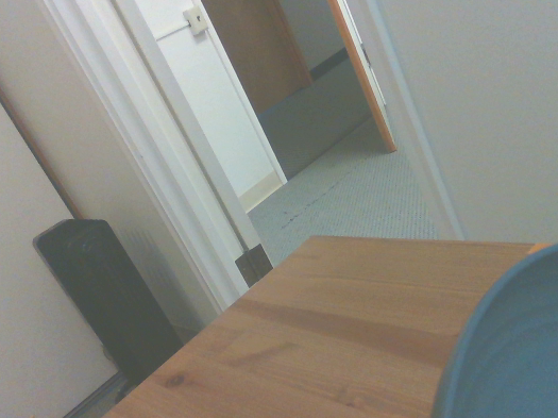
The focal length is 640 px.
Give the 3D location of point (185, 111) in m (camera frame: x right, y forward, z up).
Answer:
(-0.301, 2.095, 0.315)

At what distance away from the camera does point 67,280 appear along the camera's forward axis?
2.153m

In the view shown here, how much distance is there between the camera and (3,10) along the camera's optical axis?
2050 millimetres

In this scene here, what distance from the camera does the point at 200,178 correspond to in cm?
212.5

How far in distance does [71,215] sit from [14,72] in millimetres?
604

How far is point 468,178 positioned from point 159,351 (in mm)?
1418

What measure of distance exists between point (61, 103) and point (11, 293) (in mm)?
770

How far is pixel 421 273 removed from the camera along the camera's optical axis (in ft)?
2.055

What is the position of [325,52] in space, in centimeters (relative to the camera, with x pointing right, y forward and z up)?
(36.7, 508.1, 122.4)

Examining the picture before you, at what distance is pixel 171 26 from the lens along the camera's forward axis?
3782 mm

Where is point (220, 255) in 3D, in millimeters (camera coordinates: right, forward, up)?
(-192, 2106, -154)

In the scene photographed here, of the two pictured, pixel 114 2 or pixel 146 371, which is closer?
pixel 114 2

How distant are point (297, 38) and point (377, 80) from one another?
4244 mm

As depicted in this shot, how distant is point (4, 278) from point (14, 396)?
439 mm

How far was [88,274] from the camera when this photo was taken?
6.688 ft

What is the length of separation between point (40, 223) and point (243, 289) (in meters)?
0.890

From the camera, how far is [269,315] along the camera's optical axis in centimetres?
69.2

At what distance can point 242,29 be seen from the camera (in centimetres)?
497.5

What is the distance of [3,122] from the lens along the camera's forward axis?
246.3 cm

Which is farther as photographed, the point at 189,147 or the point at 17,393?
the point at 17,393

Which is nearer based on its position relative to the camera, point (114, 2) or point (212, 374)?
point (212, 374)

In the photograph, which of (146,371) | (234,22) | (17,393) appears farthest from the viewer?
(234,22)

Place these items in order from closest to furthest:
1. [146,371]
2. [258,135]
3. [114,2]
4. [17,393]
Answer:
[114,2] → [146,371] → [17,393] → [258,135]
